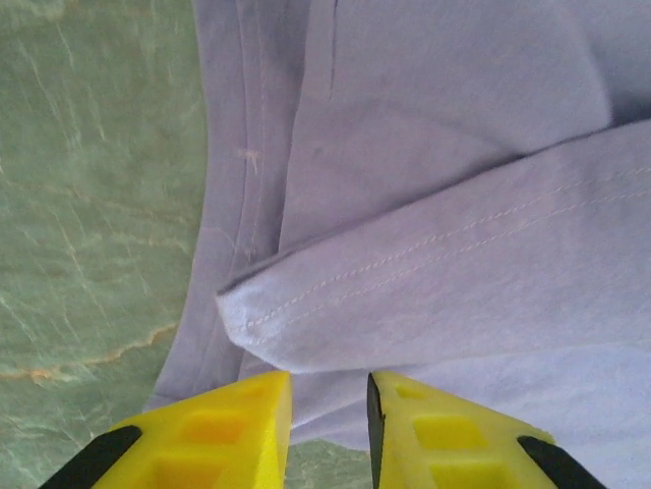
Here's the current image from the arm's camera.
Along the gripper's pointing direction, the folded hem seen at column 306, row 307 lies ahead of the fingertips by 4 centimetres.
